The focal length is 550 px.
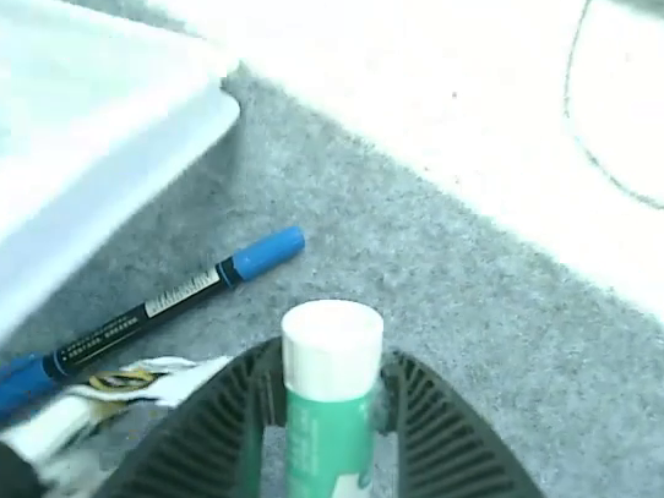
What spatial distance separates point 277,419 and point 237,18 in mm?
155

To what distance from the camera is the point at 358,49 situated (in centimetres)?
20.9

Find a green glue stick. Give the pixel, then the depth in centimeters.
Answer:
(324, 443), 11.4 centimeters

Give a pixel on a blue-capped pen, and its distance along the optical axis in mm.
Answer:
[153, 305], 200 mm

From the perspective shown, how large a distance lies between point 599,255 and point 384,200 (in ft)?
0.278

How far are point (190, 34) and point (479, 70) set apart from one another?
109 millimetres

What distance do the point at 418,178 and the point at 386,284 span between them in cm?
4.2

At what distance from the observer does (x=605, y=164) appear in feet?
0.679

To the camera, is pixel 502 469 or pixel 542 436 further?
pixel 542 436

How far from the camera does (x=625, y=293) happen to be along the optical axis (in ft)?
0.675

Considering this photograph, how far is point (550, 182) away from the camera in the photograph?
0.680ft

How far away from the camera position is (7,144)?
0.677 feet

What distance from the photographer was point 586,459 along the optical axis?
204 millimetres

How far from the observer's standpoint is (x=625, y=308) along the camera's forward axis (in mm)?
206

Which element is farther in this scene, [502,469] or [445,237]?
[445,237]

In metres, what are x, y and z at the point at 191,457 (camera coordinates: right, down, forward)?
(-0.023, 0.034, 0.092)

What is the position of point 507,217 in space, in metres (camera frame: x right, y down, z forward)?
(0.067, -0.012, 0.207)

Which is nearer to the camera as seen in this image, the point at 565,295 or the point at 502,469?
the point at 502,469

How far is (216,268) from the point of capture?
20.1 centimetres
